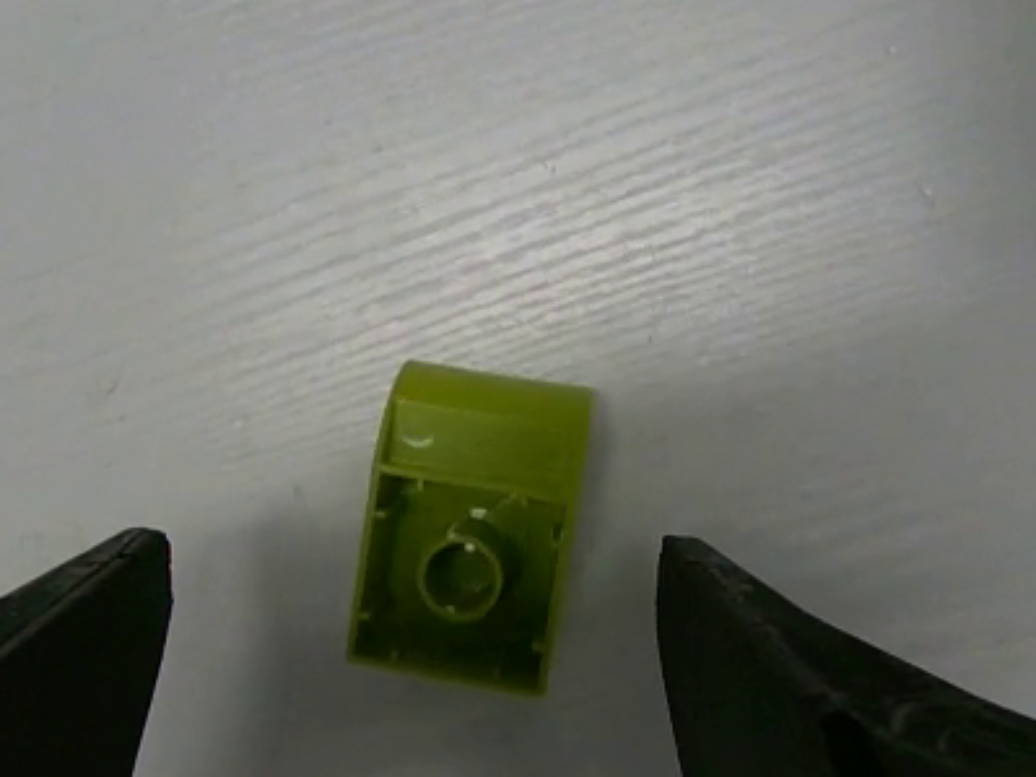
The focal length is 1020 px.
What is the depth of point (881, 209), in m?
0.165
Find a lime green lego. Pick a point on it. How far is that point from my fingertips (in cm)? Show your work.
Where the fingertips would meet: pixel (408, 554), depth ≈ 14.9 cm
Lime green lego: pixel (479, 466), depth ≈ 15.6 cm
Ahead = object depth − fingertip depth = 15.6 − 14.9 = 0.7 cm
Right of the fingertips ≈ 1.0 cm
Down from the fingertips ≈ -1.3 cm
Straight-line distance = √(ahead² + right² + down²) = √(0.7² + 1.0² + (-1.3)²) = 1.8 cm
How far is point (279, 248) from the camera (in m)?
0.180
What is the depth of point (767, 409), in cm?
17.0
